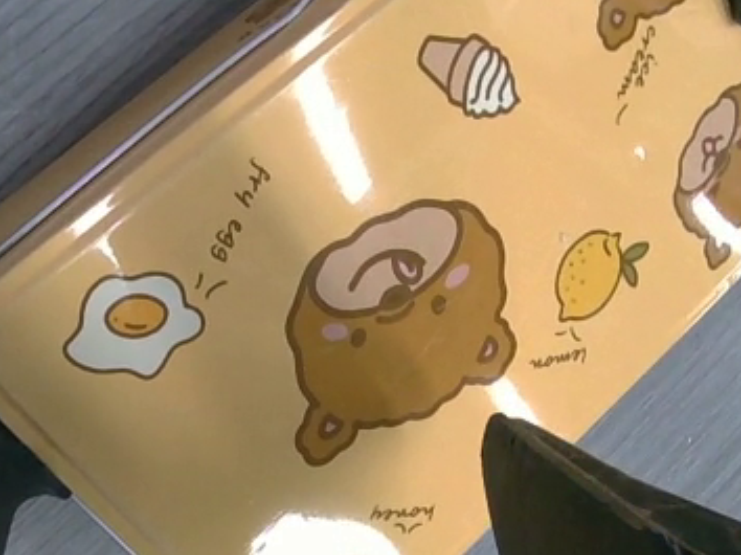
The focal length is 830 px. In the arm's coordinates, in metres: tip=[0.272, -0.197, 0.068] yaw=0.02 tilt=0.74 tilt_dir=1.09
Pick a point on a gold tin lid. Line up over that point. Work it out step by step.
Gold tin lid: at (467, 172)
Where the gripper would land: (242, 424)
Offset right in the picture: about 0.045 m
Offset up in the picture: about 0.045 m
Picture right, in the arm's axes = (cos(yaw), sin(yaw)) = (cos(0.02), sin(0.02)) = (1.000, 0.020)
Picture up, in the arm's axes = (-sin(yaw), cos(yaw)) = (-0.020, 1.000)
Move = offset right * picture right + offset up * picture up = 0.045 * (1.000, 0.020) + 0.045 * (-0.020, 1.000) = (0.044, 0.046) m
Target = tip + move = (0.272, -0.197) + (0.044, 0.046) = (0.316, -0.151) m
Length of the move = sqrt(0.044^2 + 0.046^2) = 0.064 m
Lined up before moving (within 0.02 m)? 0.064 >= 0.02, so no
